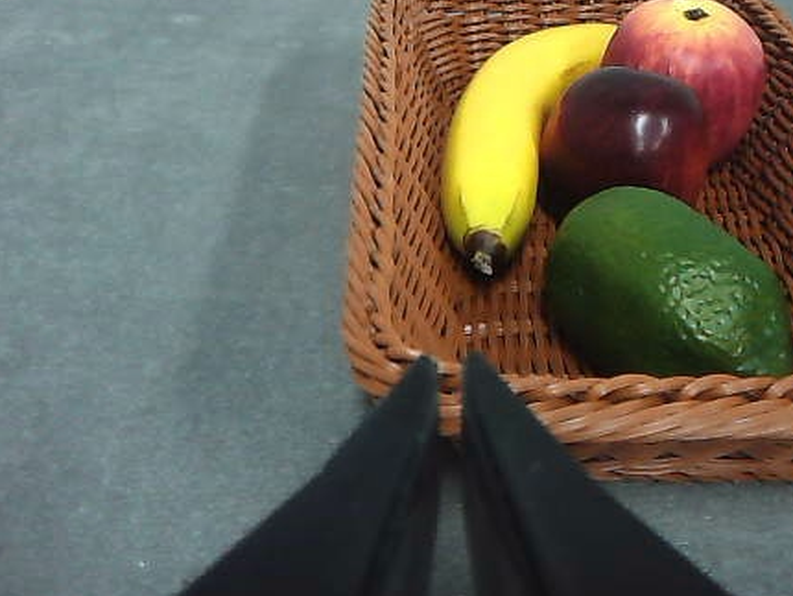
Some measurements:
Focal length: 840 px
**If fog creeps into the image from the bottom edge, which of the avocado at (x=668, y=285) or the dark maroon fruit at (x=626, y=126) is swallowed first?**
the avocado

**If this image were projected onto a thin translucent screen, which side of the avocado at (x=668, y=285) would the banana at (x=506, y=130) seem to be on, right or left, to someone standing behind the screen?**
right

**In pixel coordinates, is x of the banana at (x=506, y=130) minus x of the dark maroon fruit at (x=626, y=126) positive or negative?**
negative

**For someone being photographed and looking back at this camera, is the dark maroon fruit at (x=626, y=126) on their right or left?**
left

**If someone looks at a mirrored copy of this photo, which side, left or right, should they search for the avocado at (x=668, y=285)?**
left

